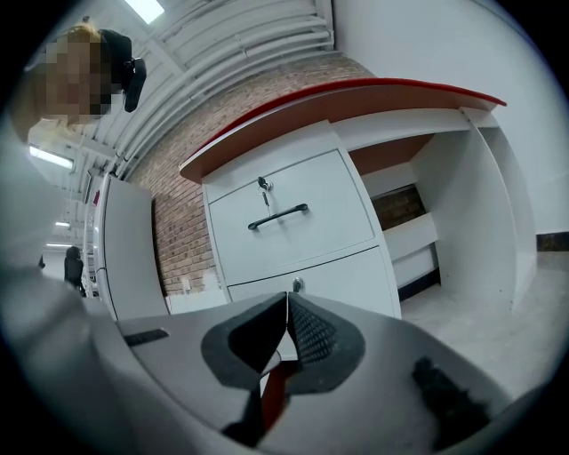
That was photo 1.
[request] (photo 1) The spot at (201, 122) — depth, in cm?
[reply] Around 112.8 cm.
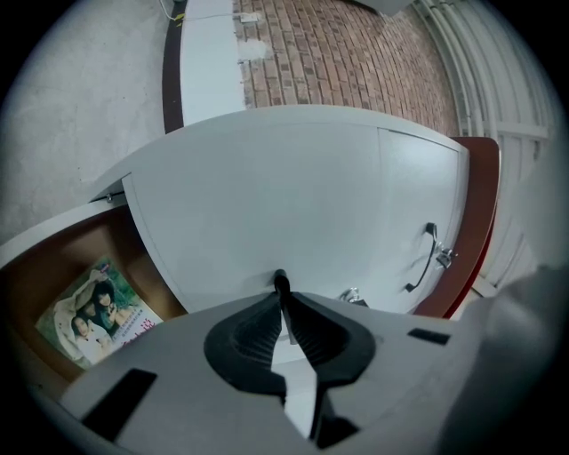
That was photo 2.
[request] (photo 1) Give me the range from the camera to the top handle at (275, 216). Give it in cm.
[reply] Around 22.6 cm.
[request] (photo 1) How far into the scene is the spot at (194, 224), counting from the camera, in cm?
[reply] Around 97.8 cm.
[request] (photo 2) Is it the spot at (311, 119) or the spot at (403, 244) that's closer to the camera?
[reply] The spot at (311, 119).
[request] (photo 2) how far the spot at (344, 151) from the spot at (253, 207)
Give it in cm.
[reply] Around 7.1 cm.
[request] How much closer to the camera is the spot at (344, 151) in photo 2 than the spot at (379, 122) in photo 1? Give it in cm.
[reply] 14.3 cm.
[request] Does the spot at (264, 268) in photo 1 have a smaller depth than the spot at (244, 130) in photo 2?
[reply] No.
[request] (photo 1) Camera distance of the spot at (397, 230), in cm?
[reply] Around 53.9 cm.
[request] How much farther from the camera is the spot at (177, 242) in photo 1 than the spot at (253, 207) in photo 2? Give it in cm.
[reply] 92.8 cm.
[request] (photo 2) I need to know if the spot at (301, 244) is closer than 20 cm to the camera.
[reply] Yes.
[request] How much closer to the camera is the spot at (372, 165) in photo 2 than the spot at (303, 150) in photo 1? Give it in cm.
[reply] 15.8 cm.
